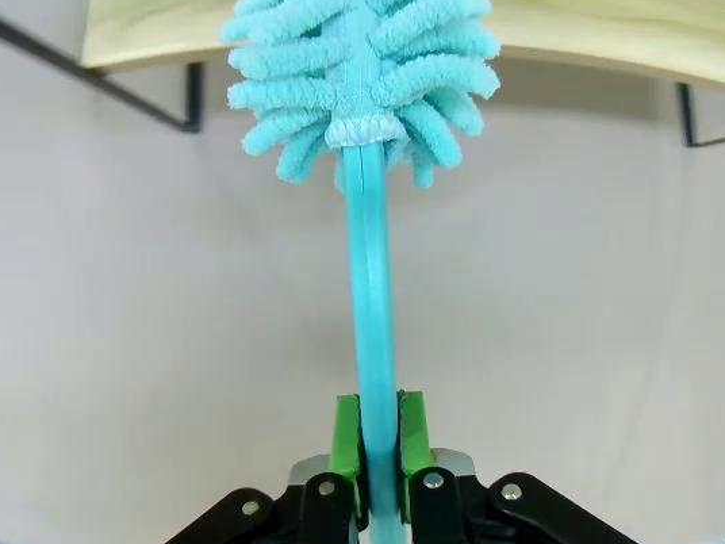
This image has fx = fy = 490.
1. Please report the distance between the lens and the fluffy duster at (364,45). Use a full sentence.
In this image, the depth of the fluffy duster at (364,45) is roughly 0.115 m.
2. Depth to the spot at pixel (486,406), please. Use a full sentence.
Measured from the camera, the spot at pixel (486,406) is 0.360 m away.
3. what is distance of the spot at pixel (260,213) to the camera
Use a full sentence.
The spot at pixel (260,213) lies at roughly 0.345 m from the camera.
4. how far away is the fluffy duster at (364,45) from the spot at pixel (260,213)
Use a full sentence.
The vector from the spot at pixel (260,213) to the fluffy duster at (364,45) has a length of 0.242 m.
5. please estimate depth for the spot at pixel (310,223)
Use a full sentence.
By my estimate, the spot at pixel (310,223) is 0.346 m from the camera.
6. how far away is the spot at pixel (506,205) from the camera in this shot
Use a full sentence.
Measured from the camera, the spot at pixel (506,205) is 0.347 m away.
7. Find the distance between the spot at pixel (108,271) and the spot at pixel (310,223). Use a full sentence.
The spot at pixel (108,271) and the spot at pixel (310,223) sit about 0.163 m from each other.
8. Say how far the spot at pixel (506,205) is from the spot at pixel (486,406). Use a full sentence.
Going straight from the spot at pixel (506,205) to the spot at pixel (486,406) covers 0.153 m.
